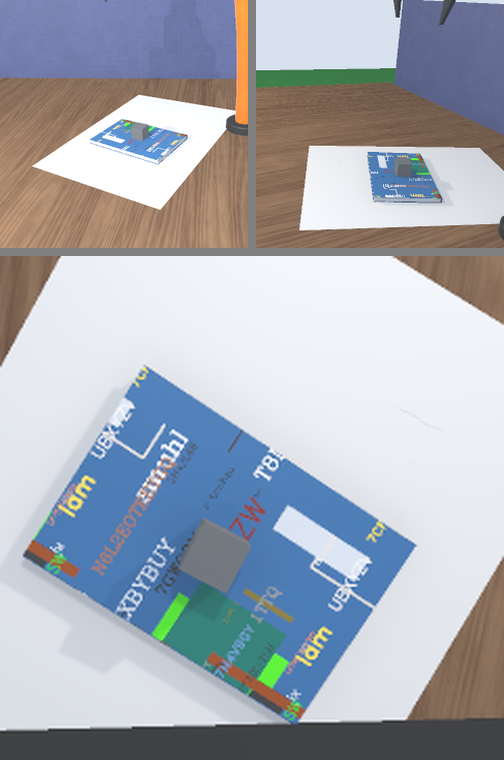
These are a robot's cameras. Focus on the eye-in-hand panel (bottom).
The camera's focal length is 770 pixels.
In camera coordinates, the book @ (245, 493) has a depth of 0.472 m.
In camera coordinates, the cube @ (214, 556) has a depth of 0.442 m.
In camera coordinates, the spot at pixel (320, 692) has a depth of 0.498 m.
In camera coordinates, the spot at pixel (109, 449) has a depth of 0.463 m.
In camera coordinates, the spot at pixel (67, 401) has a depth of 0.470 m.
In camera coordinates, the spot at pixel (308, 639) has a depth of 0.482 m.
